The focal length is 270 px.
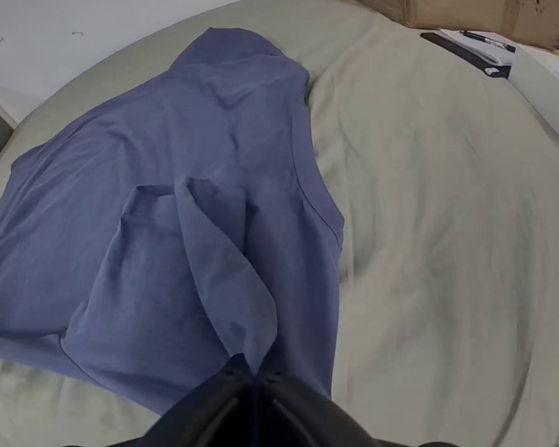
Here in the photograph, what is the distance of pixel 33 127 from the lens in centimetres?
59.5

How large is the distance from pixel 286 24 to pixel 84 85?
0.630 meters

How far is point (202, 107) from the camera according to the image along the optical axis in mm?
282

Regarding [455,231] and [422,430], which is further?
[455,231]

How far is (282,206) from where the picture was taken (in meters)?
0.195

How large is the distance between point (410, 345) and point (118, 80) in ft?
2.352

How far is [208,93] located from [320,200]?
7.95 inches

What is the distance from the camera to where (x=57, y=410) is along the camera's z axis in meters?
0.147

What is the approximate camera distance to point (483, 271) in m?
0.153

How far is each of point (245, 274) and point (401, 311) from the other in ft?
0.332

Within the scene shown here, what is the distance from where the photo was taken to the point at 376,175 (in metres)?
0.210

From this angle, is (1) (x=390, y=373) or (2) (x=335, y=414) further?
(1) (x=390, y=373)

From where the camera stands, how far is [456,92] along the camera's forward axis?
0.258 meters

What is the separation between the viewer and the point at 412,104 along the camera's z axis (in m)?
0.253

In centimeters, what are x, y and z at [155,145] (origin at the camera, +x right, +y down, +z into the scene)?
(-13.5, -9.0, 26.8)

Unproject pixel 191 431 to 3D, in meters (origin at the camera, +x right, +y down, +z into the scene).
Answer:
(-0.022, 0.053, 0.051)

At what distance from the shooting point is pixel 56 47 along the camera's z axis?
0.664 meters

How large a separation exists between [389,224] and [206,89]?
26.2 cm

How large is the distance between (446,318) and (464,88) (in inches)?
11.38

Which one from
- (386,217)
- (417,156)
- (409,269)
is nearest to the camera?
(409,269)

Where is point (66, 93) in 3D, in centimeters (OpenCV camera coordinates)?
(-72.1, -47.9, 66.1)

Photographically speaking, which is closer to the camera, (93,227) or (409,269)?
(409,269)

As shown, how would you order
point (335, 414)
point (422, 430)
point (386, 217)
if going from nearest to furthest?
point (335, 414)
point (422, 430)
point (386, 217)
